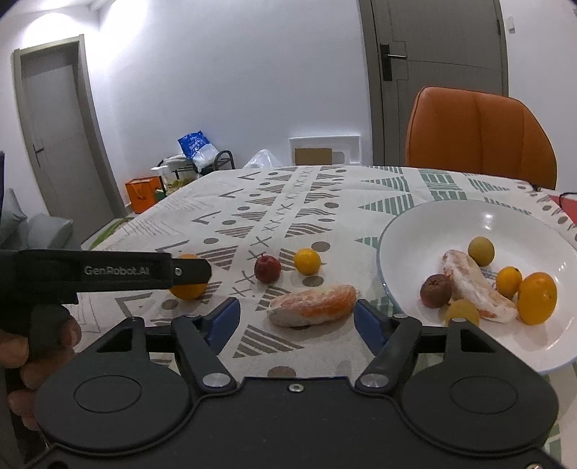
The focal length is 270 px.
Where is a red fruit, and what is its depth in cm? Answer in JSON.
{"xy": [267, 266], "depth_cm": 23.6}
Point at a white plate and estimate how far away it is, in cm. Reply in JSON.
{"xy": [413, 243], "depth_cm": 22.4}
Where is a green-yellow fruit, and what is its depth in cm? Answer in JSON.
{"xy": [481, 249], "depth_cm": 20.0}
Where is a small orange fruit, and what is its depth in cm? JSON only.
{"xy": [181, 293], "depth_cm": 22.2}
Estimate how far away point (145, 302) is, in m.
0.23
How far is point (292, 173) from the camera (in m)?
0.48
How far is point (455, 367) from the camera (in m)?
0.06
